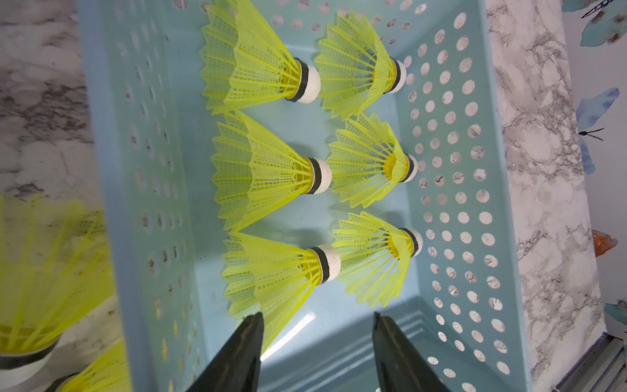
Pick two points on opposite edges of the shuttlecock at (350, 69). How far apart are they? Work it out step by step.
True size: about 5.8 cm
Opposite edges: (325, 38), (375, 101)
Size in pixels = sqrt((375 - 325)^2 + (101 - 38)^2) = 80 px
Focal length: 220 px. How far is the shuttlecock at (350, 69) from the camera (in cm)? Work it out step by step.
Distance = focal length * true size / size in pixels = 220 * 5.8 / 80 = 15.9 cm
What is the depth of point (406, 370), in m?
0.063
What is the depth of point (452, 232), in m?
0.187
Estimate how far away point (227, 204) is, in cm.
15.3
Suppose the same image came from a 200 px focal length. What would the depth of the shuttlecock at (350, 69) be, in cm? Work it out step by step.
Distance = focal length * true size / size in pixels = 200 * 5.8 / 80 = 14.5 cm
